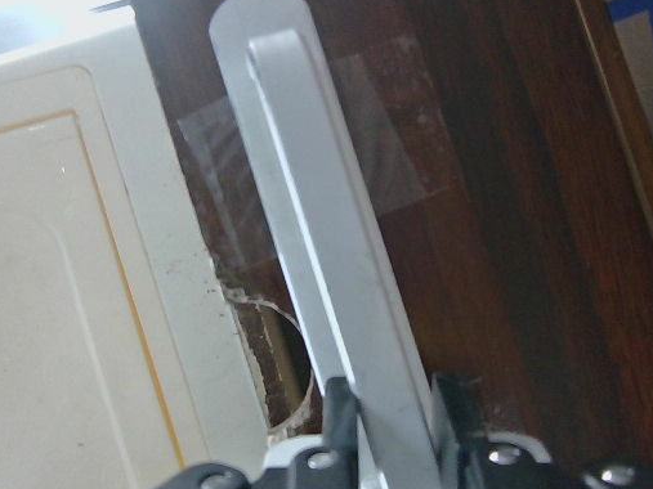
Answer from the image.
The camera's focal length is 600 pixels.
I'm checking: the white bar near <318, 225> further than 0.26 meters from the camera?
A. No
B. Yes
A. No
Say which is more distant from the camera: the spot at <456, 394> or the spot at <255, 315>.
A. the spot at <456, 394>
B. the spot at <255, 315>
B. the spot at <255, 315>
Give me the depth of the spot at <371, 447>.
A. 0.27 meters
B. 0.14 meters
B. 0.14 meters
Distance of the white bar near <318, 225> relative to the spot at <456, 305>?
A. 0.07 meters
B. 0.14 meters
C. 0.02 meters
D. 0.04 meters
B. 0.14 meters
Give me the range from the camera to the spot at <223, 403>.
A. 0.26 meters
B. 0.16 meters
A. 0.26 meters
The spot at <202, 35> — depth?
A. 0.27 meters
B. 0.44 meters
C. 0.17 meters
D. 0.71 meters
A. 0.27 meters
